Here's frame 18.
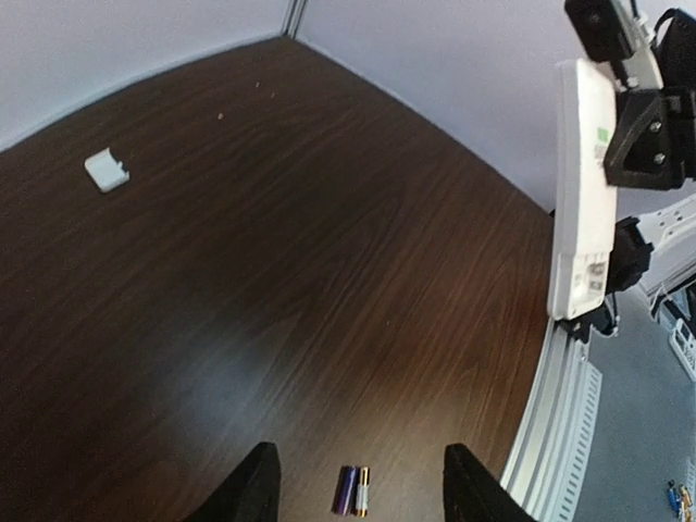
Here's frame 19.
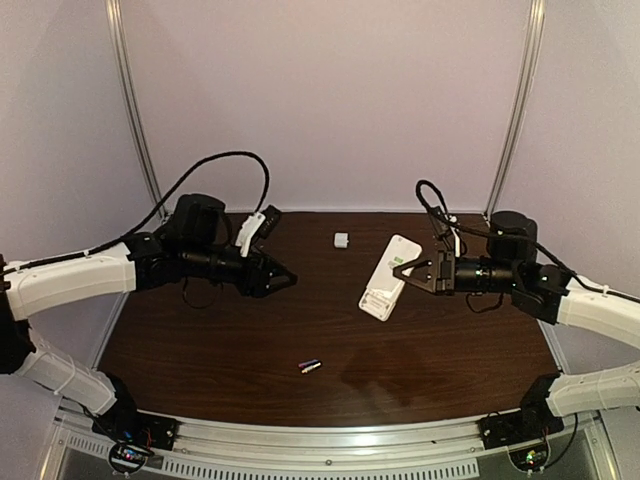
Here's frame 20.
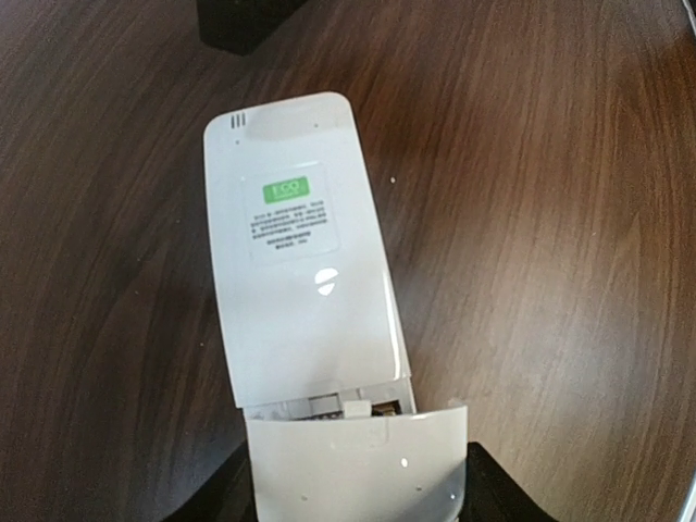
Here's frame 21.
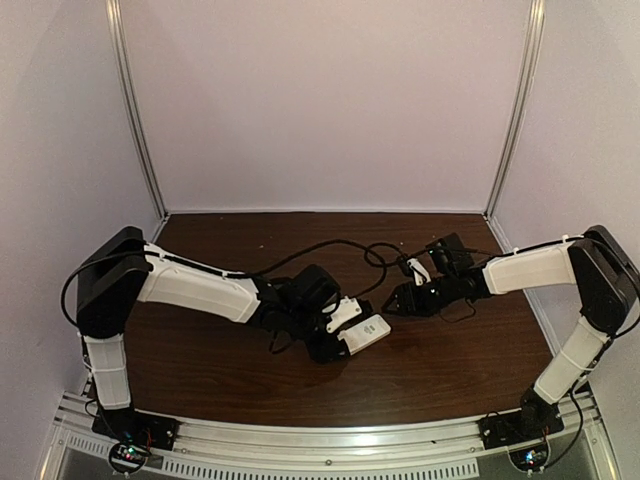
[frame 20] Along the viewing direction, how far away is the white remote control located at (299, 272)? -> 109 mm
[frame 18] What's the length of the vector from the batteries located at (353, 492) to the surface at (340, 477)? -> 17 mm
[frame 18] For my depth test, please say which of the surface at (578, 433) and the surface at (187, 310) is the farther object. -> The surface at (578, 433)
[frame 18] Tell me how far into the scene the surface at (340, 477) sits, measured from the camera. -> 276 mm
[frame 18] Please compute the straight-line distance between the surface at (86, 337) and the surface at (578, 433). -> 554 mm
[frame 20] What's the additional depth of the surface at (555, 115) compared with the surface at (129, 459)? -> 30 mm
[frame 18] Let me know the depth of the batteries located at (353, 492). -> 271 mm
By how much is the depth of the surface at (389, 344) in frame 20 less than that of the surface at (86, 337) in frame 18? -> 149 mm
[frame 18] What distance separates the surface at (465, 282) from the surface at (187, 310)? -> 323 mm
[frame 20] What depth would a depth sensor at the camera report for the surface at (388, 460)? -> 78 mm
